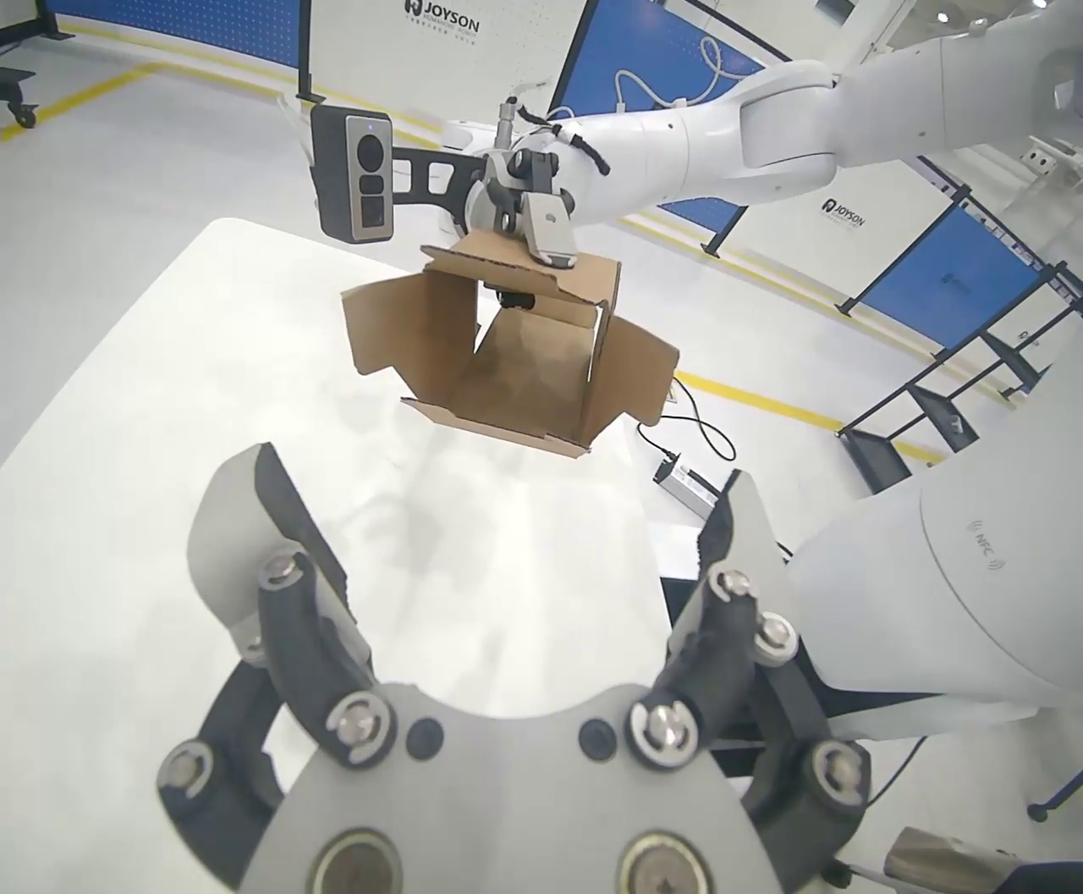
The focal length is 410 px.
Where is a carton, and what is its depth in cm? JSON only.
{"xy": [516, 355], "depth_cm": 25.9}
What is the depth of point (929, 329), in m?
3.41
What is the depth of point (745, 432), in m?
1.80
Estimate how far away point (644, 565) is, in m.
0.45
